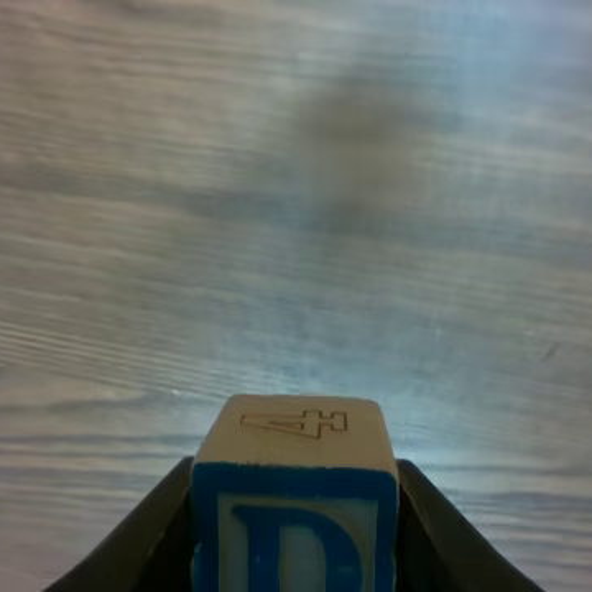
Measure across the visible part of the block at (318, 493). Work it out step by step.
Real span ≈ 3.0 cm
Edge pixels: (191, 493), (397, 493)
Span in the image = 397 - 191 = 206 px
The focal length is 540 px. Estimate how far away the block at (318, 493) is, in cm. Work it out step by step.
Distance from the camera = focal length * real span / span in the image = 540 * 3.0 / 206 = 7.9 cm
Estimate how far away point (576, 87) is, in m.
0.170
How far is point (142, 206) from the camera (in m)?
0.206
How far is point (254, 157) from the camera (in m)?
0.193
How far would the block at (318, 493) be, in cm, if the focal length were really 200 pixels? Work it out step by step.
Distance from the camera = focal length * real span / span in the image = 200 * 3.0 / 206 = 2.9 cm
